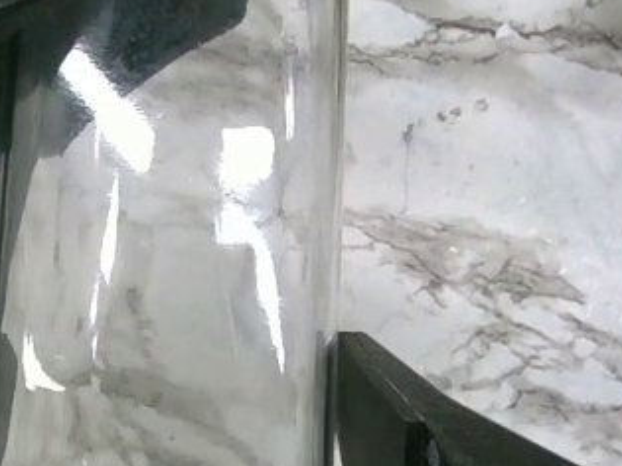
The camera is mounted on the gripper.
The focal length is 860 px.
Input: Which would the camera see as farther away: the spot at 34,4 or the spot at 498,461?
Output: The spot at 34,4 is the farther one.
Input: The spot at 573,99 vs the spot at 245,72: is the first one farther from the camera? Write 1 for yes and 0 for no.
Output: 1
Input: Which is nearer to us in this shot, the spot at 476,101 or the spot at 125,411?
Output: The closer one is the spot at 125,411.
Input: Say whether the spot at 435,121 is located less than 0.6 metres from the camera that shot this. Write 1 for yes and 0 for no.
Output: 1
